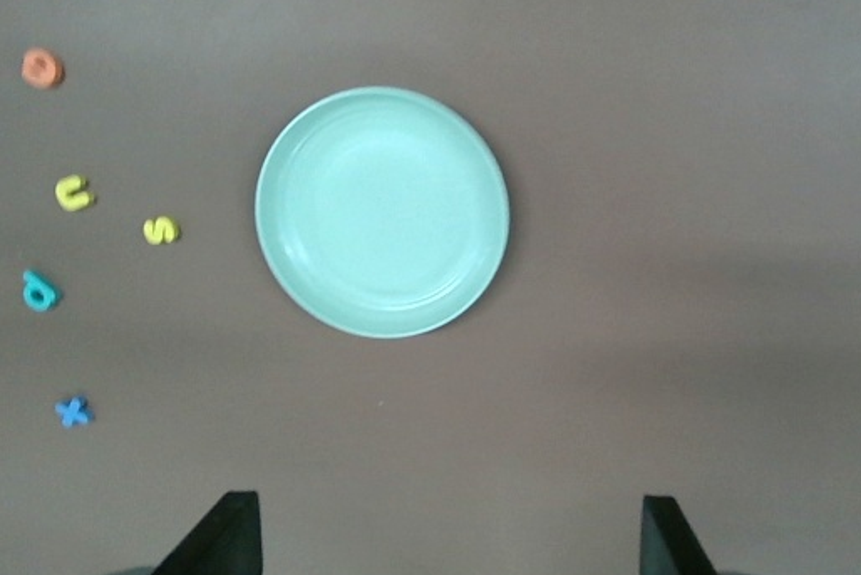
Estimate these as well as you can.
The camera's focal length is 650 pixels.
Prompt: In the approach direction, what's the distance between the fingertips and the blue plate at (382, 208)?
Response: about 377 millimeters

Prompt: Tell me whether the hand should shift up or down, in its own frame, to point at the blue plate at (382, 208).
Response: up

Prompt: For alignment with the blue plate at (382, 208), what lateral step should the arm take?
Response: left by 81 millimeters

